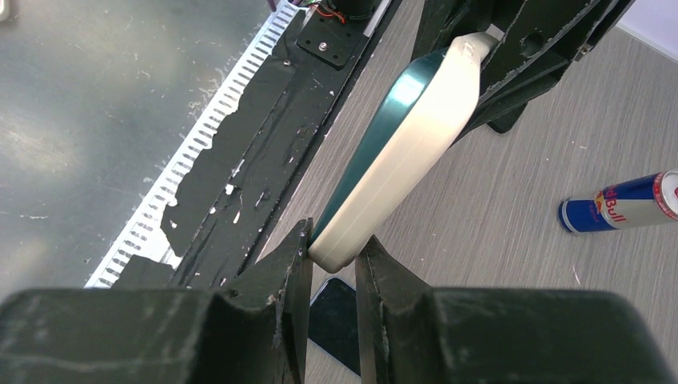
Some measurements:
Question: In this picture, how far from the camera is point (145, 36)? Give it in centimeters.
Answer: It's roughly 41.5 centimeters from the lens.

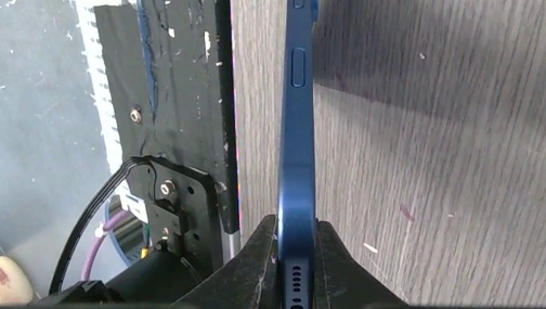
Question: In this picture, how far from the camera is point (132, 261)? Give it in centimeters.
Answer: It's roughly 43.5 centimeters from the lens.

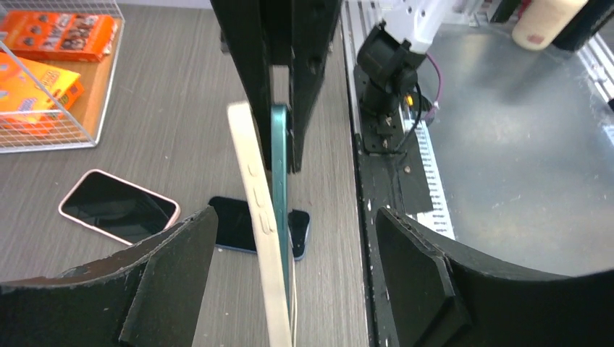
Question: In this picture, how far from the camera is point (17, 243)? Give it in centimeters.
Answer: It's roughly 40.3 centimeters from the lens.

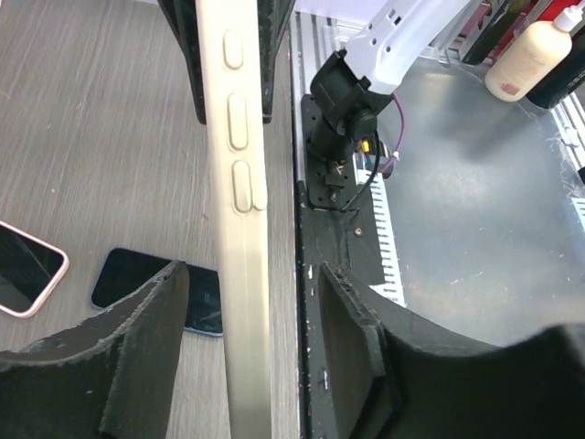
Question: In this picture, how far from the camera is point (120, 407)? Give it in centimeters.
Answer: It's roughly 6.6 centimeters from the lens.

